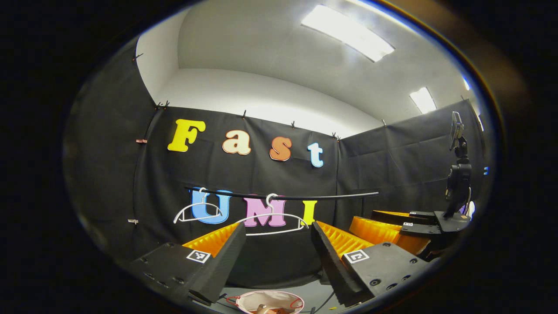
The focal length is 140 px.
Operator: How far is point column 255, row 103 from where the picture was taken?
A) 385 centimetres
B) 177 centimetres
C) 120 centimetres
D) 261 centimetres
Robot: B
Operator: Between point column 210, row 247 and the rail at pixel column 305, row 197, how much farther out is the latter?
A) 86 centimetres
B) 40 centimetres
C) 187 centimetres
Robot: B
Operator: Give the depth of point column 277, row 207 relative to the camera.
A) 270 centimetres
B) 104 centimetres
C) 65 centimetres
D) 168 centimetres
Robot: B
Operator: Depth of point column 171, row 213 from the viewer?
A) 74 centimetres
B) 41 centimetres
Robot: A
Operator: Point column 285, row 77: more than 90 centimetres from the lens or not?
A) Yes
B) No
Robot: A
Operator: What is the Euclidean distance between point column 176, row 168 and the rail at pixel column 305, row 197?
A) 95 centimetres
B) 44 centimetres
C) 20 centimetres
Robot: A
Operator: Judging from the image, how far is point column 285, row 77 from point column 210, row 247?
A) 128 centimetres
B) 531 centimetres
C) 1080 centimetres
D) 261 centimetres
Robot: D
